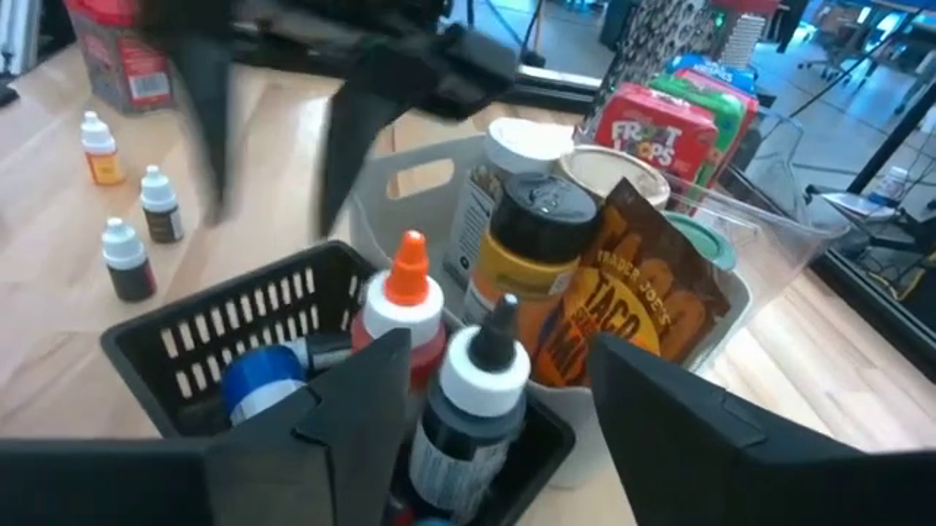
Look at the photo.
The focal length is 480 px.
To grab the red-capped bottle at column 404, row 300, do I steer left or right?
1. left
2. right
1
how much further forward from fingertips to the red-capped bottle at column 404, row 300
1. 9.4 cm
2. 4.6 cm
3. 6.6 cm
2
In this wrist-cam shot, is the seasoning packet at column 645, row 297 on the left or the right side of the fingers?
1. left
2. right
2
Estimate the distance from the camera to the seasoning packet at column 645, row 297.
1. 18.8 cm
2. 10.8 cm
1
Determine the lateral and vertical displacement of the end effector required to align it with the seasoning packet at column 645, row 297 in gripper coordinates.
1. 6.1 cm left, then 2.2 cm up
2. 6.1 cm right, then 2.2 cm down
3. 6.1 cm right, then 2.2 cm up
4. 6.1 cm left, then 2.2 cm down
2
